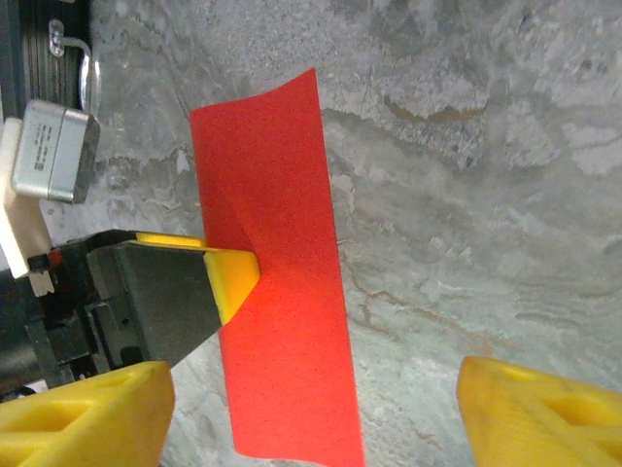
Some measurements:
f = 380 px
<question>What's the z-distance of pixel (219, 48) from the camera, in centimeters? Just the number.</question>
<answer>23.0</answer>
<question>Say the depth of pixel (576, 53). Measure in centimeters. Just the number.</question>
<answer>10.1</answer>
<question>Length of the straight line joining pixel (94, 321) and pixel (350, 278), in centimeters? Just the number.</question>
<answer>11.1</answer>
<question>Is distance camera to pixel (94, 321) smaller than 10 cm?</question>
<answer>Nope</answer>
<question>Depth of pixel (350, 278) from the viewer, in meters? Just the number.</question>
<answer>0.172</answer>
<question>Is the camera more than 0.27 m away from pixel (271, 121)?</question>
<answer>Nope</answer>
